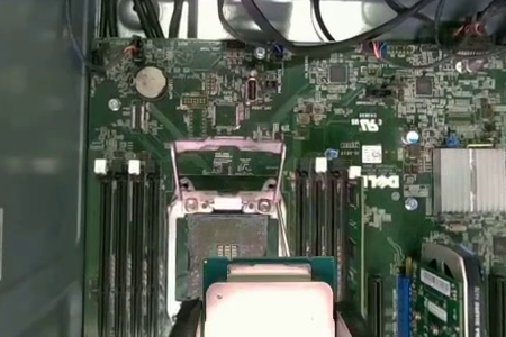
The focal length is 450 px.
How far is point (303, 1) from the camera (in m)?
0.312
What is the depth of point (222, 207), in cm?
28.3
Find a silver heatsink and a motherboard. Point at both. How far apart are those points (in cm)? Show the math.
Silver heatsink: pixel (471, 175), depth: about 28.6 cm
Motherboard: pixel (398, 172), depth: about 29.4 cm
Gap across the image: about 4.5 cm
Depth gap = 29.4 - 28.6 = 0.8 cm
Distance = sqrt(gap across the image^2 + depth gap^2) = sqrt(4.5^2 + 0.8^2) = 4.6 cm
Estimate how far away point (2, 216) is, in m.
0.183
